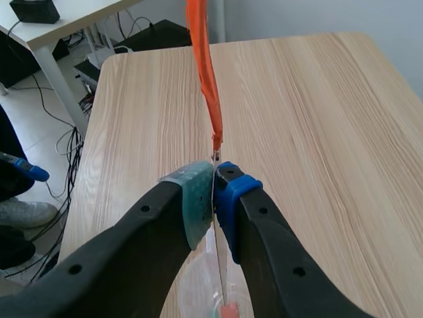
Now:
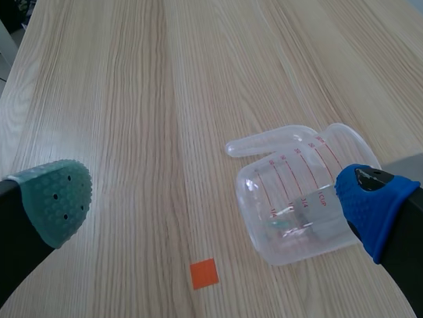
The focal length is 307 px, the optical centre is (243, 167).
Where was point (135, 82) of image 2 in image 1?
[179, 152]
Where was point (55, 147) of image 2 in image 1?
[122, 206]
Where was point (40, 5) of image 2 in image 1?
[103, 78]
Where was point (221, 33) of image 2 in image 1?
[246, 108]
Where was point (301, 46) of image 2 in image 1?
[310, 122]
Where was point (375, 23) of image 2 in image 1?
[372, 101]
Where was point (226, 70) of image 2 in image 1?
[249, 144]
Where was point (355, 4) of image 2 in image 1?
[357, 81]
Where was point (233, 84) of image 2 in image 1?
[254, 157]
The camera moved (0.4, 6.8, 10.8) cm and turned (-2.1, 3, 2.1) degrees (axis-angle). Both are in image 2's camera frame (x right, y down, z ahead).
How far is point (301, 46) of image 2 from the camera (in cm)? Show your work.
Match in image 1: (310, 122)
Lens distortion: small
Without the rotation = (310, 122) rotated by (2.1, -3, -2.1) degrees = (292, 109)
Parallax in y = 109 − 46 = 63 px
Pixels from centre = 109 − 167 = -58 px
Depth = (focal length × move down − pixels from centre × move ahead) ÷ parallax = (307 × 6.8 − (-58) × 10.8) ÷ 63 = (2087.6 − (-626.4)) ÷ 63 = 2714 ÷ 63 = 43.1 cm
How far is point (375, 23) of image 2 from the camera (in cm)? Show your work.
Match in image 1: (372, 101)
Lens distortion: small
Without the rotation = (372, 101) rotated by (2.1, -3, -2.1) degrees = (352, 86)
Parallax in y = 86 − 23 = 63 px
Pixels from centre = 86 − 167 = -81 px
Depth = (focal length × move down − pixels from centre × move ahead) ÷ parallax = (307 × 6.8 − (-81) × 10.8) ÷ 63 = (2087.6 − (-874.8)) ÷ 63 = 2962.4 ÷ 63 = 47.0 cm
